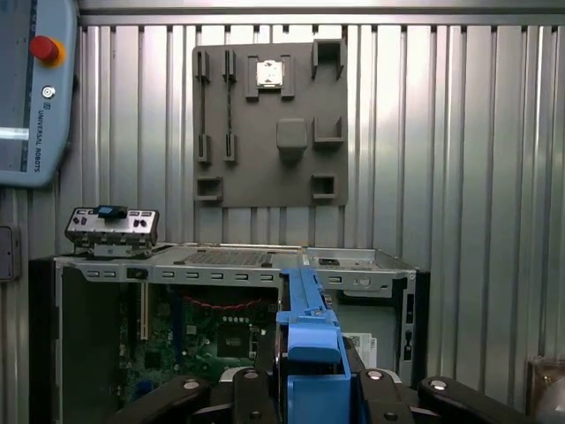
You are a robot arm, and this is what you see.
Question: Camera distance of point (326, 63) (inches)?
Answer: Close to 18 in.

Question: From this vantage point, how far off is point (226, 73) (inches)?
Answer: Point (226, 73) sits about 18 in away.

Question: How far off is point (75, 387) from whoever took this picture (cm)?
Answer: Depth: 35 cm.

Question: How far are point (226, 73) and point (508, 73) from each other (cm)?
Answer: Around 38 cm.

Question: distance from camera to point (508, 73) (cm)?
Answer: Somewhere near 46 cm.

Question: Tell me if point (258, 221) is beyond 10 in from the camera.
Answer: yes

